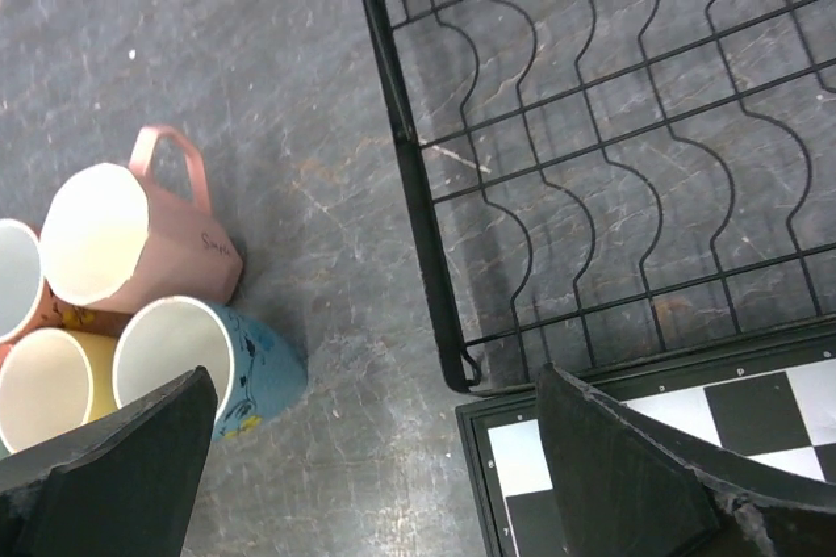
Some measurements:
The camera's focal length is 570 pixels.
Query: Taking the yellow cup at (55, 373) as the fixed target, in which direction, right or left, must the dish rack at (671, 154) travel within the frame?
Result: left
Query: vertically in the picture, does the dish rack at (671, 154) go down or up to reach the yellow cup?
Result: down
